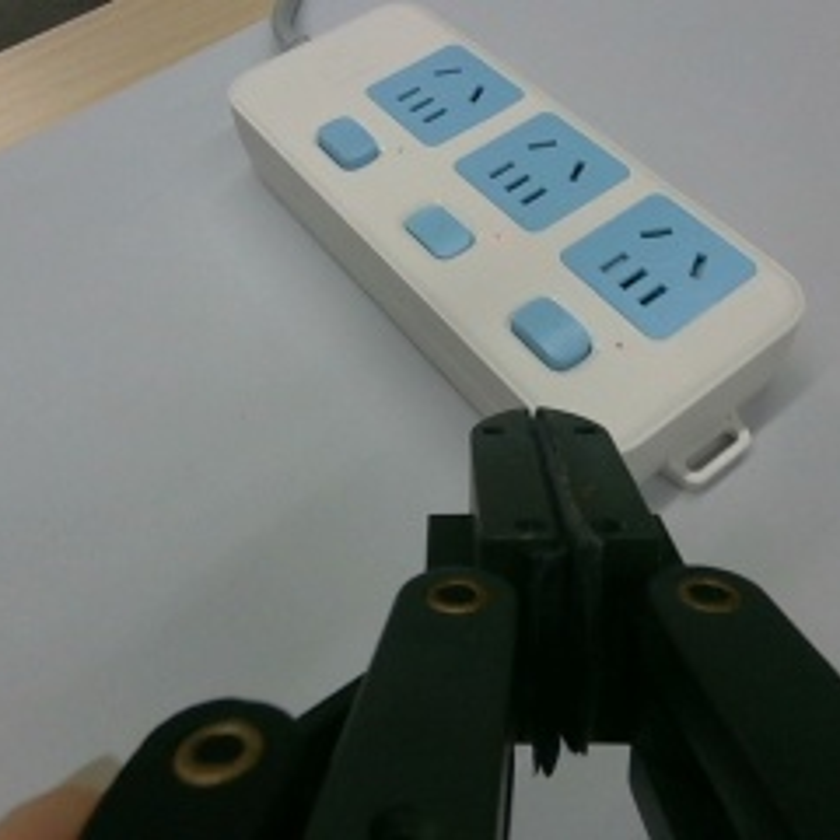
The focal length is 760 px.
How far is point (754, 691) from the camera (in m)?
0.059
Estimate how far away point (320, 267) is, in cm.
22.6
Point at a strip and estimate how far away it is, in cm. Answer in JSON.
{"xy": [519, 225], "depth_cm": 18.9}
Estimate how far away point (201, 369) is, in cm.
20.9
